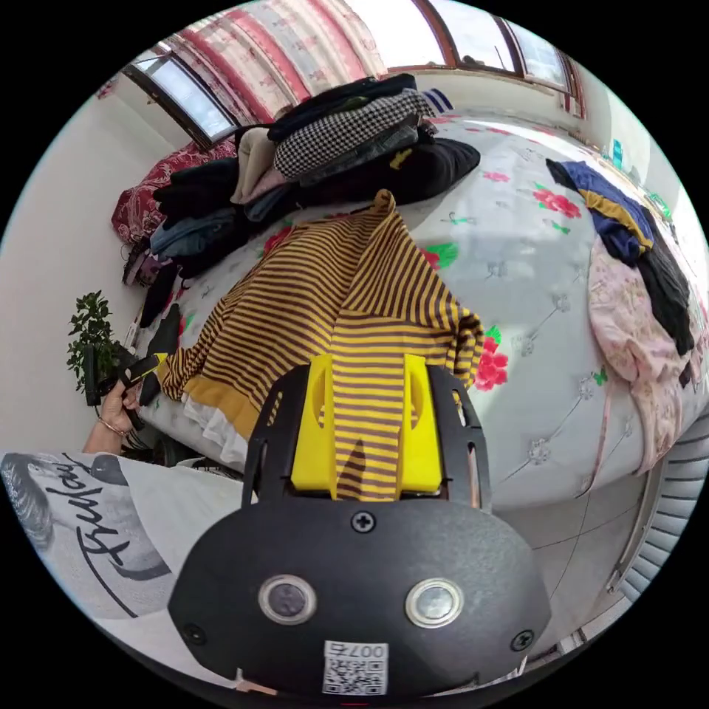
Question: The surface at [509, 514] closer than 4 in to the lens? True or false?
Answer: false

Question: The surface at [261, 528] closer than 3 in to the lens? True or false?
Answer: true

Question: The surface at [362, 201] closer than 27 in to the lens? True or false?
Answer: true

